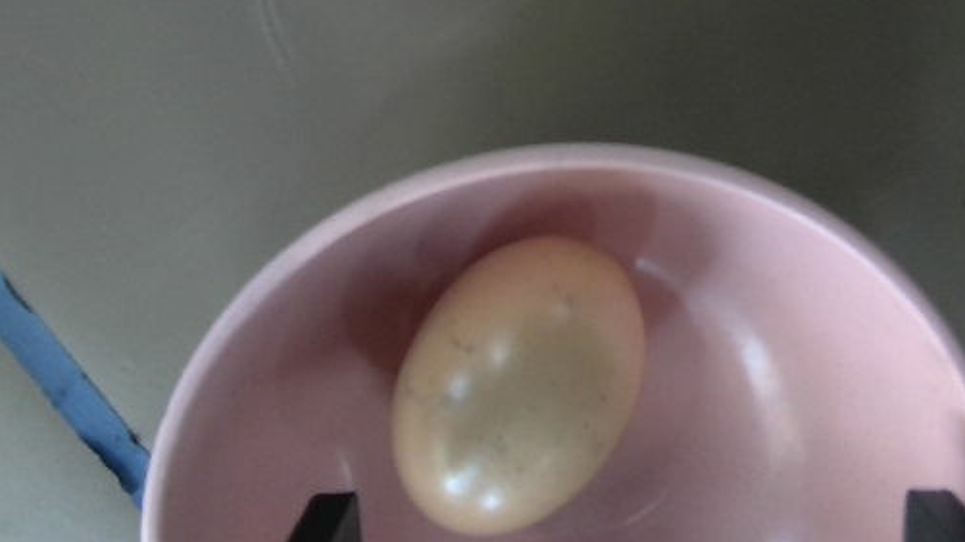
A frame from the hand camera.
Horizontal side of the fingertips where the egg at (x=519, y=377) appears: left
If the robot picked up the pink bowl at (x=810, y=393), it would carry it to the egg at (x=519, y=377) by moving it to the left in the frame.
